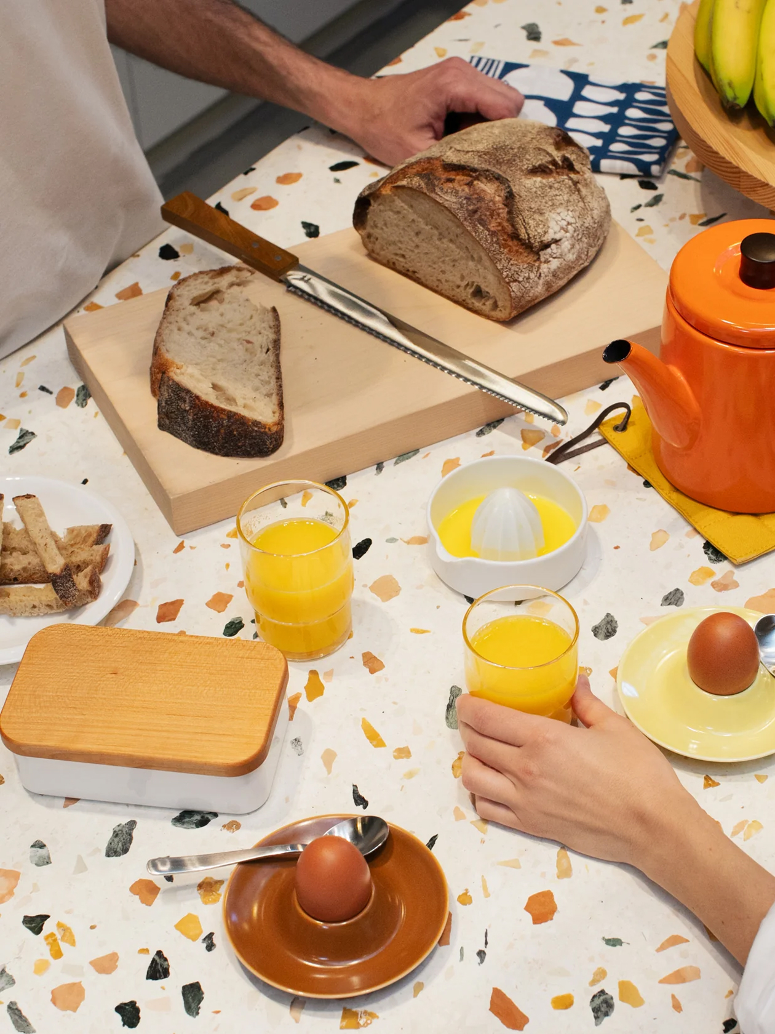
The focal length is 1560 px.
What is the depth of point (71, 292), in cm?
117.1
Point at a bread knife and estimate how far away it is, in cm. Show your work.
Location: (347, 303)
Edge pixels: (164, 204), (564, 421)
Size in the image = sqrt((564 - 164)**2 + (421 - 204)**2) = 455 px
Actual size ~ 32.4 cm
Distance = focal length * actual size / size in the image = 1560 * 32.4 / 455 = 111.1 cm
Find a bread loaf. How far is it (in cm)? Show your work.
Location: (488, 216)
Edge pixels: (355, 229), (608, 204)
Size in the image = sqrt((608 - 355)**2 + (229 - 204)**2) = 254 px
Actual size ~ 17.9 cm
Distance = focal length * actual size / size in the image = 1560 * 17.9 / 254 = 109.9 cm
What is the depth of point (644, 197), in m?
1.237
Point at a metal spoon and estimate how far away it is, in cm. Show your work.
Location: (346, 829)
Edge pixels: (148, 871), (387, 829)
Size in the image = sqrt((387 - 148)**2 + (871 - 829)**2) = 243 px
Actual size ~ 12.9 cm
Distance = focal length * actual size / size in the image = 1560 * 12.9 / 243 = 82.8 cm
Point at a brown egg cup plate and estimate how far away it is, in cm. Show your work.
Location: (337, 943)
Edge pixels: (227, 933), (446, 906)
Size in the image = sqrt((446 - 227)**2 + (933 - 906)**2) = 221 px
Actual size ~ 11.4 cm
Distance = focal length * actual size / size in the image = 1560 * 11.4 / 221 = 80.5 cm
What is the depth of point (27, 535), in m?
0.979
